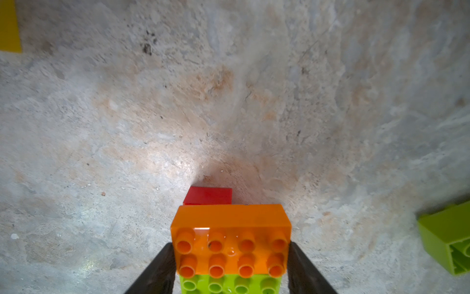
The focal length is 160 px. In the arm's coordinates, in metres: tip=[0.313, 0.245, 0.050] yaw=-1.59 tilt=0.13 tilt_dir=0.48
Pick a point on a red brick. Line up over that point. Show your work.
Red brick: at (208, 195)
Spot straight below the gripper: (228, 249)
Gap right in the picture: about -0.017 m
Gap up in the picture: about 0.014 m
Picture right, in the arm's axes = (cos(yaw), sin(yaw)) = (cos(-1.59), sin(-1.59)) = (-0.019, -1.000)
Picture up, in the arm's axes = (-sin(yaw), cos(yaw)) = (1.000, -0.019)
Move = gap right * picture right + gap up * picture up = -0.017 * (-0.019, -1.000) + 0.014 * (1.000, -0.019) = (0.014, 0.017) m
Goal = tip + move = (0.313, 0.245) + (0.014, 0.017) = (0.327, 0.262) m
Distance to move = sqrt(0.014^2 + 0.017^2) = 0.022 m
Lined up to begin with (within 0.02 m)? 0.022 >= 0.02, so no
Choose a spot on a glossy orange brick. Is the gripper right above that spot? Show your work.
Glossy orange brick: at (228, 219)
Spot straight below the gripper: (228, 249)
Gap right in the picture: about 0.000 m
Gap up in the picture: about 0.020 m
Picture right, in the arm's axes = (cos(yaw), sin(yaw)) = (cos(-1.59), sin(-1.59)) = (-0.019, -1.000)
Picture up, in the arm's axes = (-sin(yaw), cos(yaw)) = (1.000, -0.019)
Move = gap right * picture right + gap up * picture up = 0.000 * (-0.019, -1.000) + 0.020 * (1.000, -0.019) = (0.020, 0.000) m
Goal = tip + move = (0.313, 0.245) + (0.020, 0.000) = (0.333, 0.245) m
Distance to move = sqrt(0.020^2 + 0.000^2) = 0.02000 m
Lined up (within 0.02 m)? 0.02000 >= 0.02, so no
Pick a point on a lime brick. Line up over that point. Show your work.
Lime brick: at (228, 285)
Spot straight below the gripper: (228, 249)
Gap right in the picture: about 0.000 m
Gap up in the picture: about -0.016 m
Picture right, in the arm's axes = (cos(yaw), sin(yaw)) = (cos(-1.59), sin(-1.59)) = (-0.019, -1.000)
Picture up, in the arm's axes = (-sin(yaw), cos(yaw)) = (1.000, -0.019)
Move = gap right * picture right + gap up * picture up = 0.000 * (-0.019, -1.000) + (-0.016) * (1.000, -0.019) = (-0.016, 0.000) m
Goal = tip + move = (0.313, 0.245) + (-0.016, 0.000) = (0.297, 0.245) m
Distance to move = sqrt((-0.016)^2 + 0.000^2) = 0.016 m
Lined up to begin with (within 0.02 m)? 0.016 < 0.02, so yes
